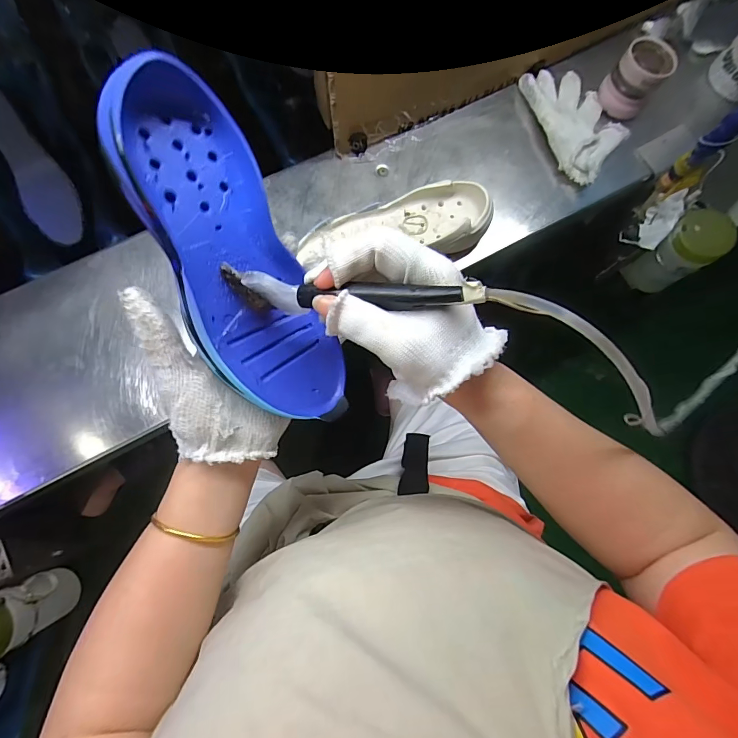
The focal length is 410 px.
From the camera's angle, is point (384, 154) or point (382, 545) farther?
point (384, 154)

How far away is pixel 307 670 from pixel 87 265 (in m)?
0.54

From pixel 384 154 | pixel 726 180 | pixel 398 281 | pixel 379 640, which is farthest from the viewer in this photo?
pixel 726 180

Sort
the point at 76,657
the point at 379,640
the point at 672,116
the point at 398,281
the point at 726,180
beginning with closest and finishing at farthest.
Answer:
the point at 379,640 < the point at 398,281 < the point at 76,657 < the point at 672,116 < the point at 726,180

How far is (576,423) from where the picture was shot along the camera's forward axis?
27.1 centimetres

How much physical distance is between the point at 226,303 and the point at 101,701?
252 millimetres

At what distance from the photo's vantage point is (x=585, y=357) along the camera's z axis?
1.26 m

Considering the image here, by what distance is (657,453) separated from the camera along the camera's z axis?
127.6 centimetres

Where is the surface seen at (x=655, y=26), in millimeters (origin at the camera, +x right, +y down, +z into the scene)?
(429, -513, 607)

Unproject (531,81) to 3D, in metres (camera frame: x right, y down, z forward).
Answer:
(0.228, -0.403, 0.568)

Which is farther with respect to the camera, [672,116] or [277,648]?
[672,116]

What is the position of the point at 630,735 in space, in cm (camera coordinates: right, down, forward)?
(9.4, 13.2, 14.6)

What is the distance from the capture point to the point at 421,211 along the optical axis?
0.52 meters

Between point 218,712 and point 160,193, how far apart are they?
26.4 cm

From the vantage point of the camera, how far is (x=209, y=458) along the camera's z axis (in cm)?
27.9

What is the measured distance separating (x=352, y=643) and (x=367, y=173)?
537mm

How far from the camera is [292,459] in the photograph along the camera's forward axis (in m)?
1.02

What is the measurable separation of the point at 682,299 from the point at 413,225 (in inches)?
33.29

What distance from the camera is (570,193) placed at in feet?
1.86

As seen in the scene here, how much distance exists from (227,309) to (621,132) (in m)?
0.59

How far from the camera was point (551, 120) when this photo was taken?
55.6 centimetres

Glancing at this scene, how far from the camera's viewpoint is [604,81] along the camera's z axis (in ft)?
1.87
